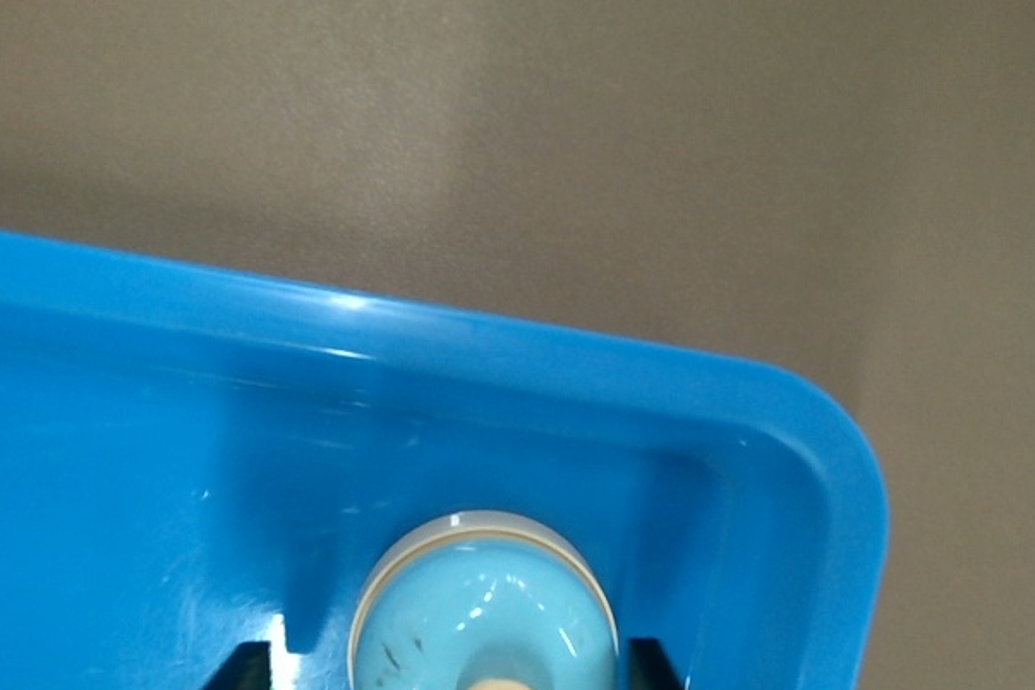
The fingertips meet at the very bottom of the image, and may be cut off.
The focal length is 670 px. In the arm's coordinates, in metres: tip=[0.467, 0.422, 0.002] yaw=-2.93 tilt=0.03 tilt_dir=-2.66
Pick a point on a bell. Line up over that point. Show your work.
Bell: at (481, 661)
Going straight down, the gripper lands at: (449, 656)
Gap right in the image ≈ 0.007 m
Gap up in the image ≈ 0.014 m
Image right, in the arm's axes = (cos(yaw), sin(yaw)) = (cos(-2.93), sin(-2.93)) = (-0.978, -0.210)
Image up, in the arm's axes = (-sin(yaw), cos(yaw)) = (0.210, -0.978)
Move = gap right * image right + gap up * image up = 0.007 * (-0.978, -0.210) + 0.014 * (0.210, -0.978) = (-0.004, -0.015) m
Target = tip + move = (0.467, 0.422) + (-0.004, -0.015) = (0.463, 0.407) m
Distance to move = sqrt((-0.004)^2 + (-0.015)^2) = 0.016 m
Already lined up (within 0.02 m)? 0.016 < 0.02, so yes
